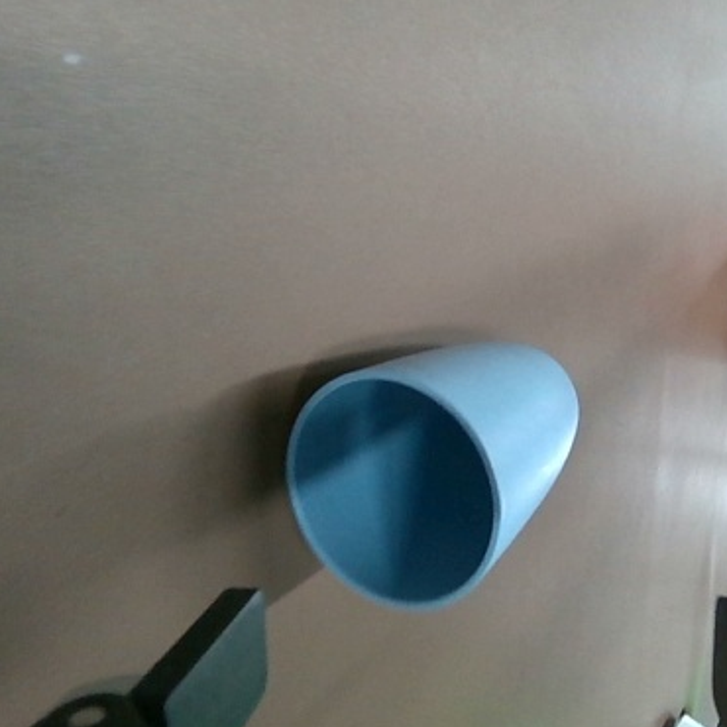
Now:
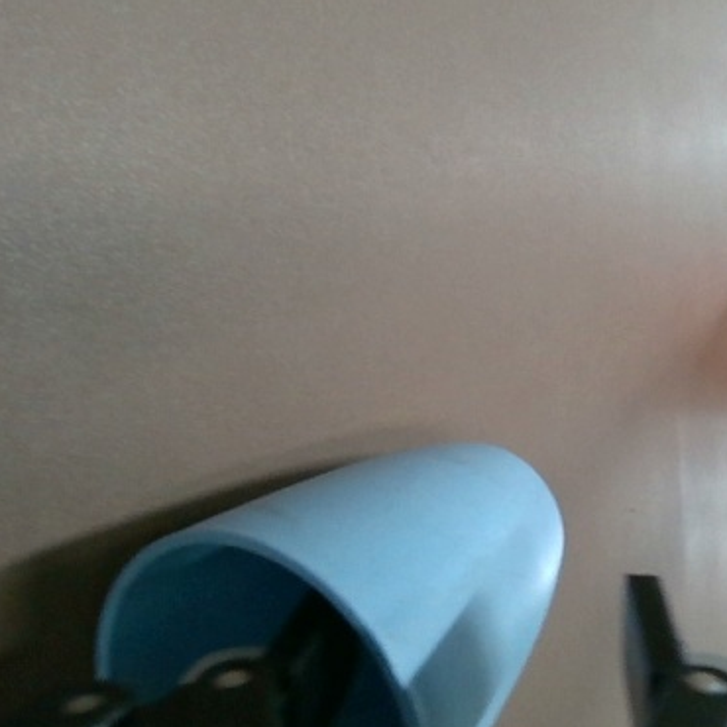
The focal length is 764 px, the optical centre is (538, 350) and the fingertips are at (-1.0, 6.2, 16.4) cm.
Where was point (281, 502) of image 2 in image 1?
[418, 361]
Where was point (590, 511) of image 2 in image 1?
[588, 420]
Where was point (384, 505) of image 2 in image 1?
[478, 375]
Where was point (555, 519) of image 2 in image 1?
[575, 408]
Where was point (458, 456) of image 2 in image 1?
[518, 351]
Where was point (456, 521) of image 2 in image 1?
[520, 389]
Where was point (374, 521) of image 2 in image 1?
[474, 383]
